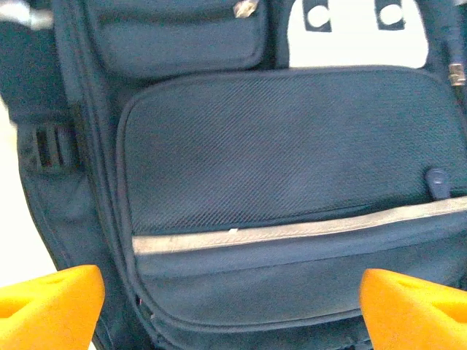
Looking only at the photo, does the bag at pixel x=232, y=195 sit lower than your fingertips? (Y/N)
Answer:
N
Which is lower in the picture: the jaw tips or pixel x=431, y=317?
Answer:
pixel x=431, y=317
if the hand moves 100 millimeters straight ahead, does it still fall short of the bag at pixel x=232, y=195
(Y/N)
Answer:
N
